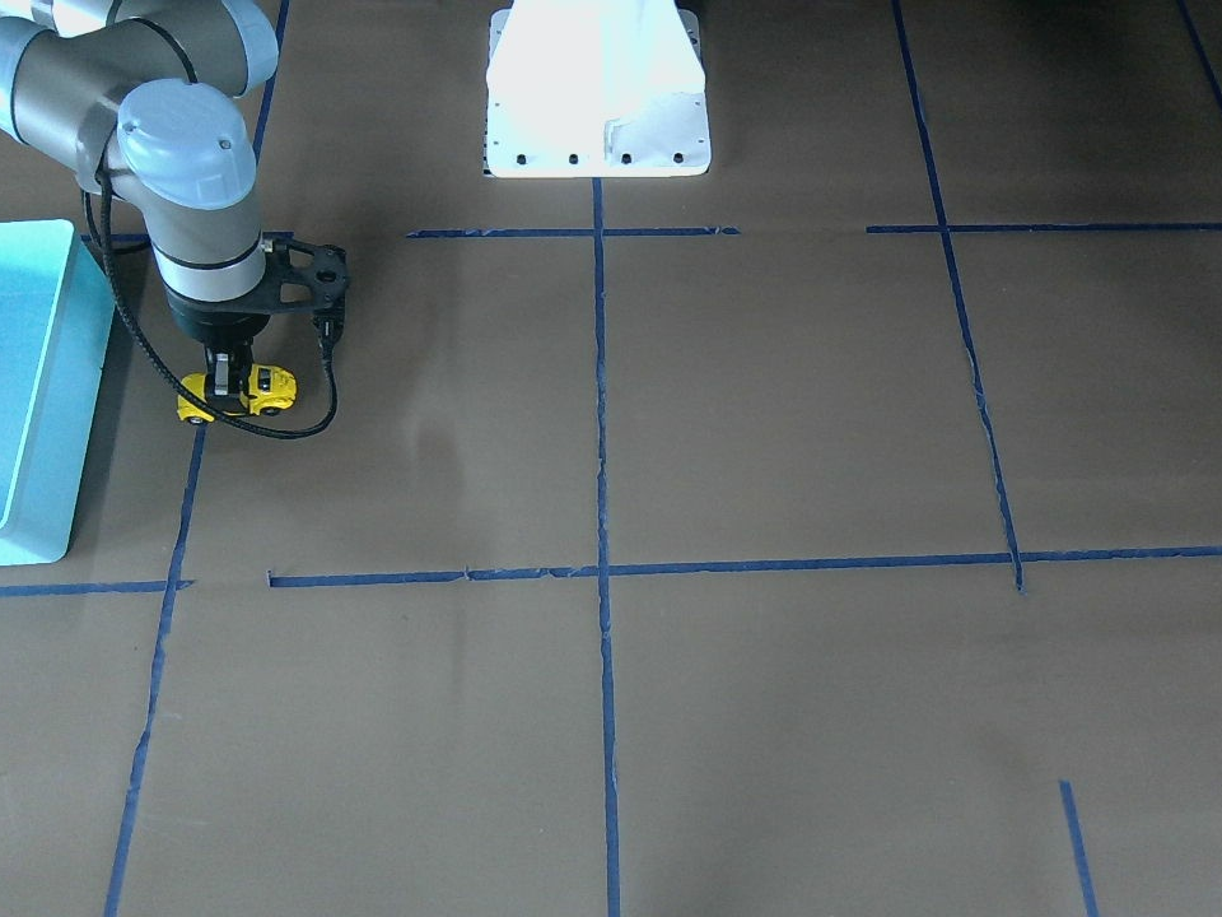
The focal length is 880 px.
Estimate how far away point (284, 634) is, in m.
0.80
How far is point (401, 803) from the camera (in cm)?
74.6
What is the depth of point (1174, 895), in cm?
74.0
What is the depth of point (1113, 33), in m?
1.17
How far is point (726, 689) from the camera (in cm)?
79.4
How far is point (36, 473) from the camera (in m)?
0.77
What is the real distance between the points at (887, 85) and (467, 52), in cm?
53.0
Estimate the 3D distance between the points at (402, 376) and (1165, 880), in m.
0.84
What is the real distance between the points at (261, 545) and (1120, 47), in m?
1.21
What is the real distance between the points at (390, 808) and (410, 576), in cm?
20.2
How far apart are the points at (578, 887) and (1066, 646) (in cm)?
49.0
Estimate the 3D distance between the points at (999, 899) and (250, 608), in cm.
70.3
